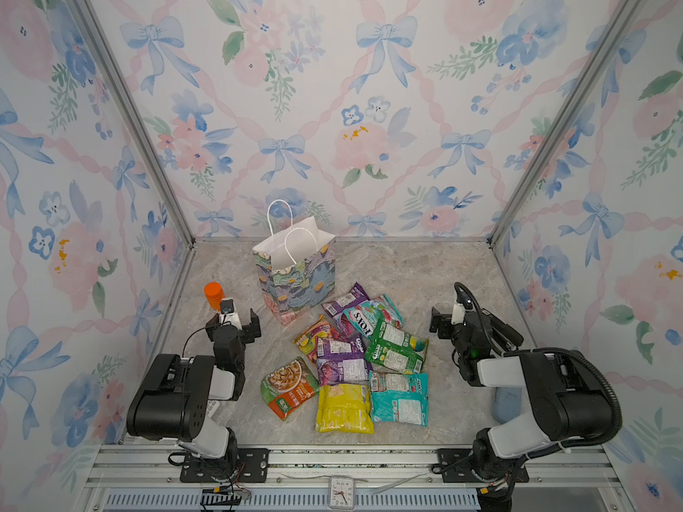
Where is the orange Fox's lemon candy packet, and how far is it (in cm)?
(307, 340), 92.9 cm
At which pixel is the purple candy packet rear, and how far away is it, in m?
(357, 295), 1.031 m
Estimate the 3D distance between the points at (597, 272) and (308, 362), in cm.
78.0
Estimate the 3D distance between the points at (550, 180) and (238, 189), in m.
0.994
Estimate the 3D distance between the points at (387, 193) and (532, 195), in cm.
47.1
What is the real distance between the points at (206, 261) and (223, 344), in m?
0.547
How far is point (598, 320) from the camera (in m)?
0.797
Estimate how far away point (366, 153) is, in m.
1.004
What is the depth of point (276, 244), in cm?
89.3
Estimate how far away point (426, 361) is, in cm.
92.2
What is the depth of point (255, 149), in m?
0.987
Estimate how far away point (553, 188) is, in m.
0.957
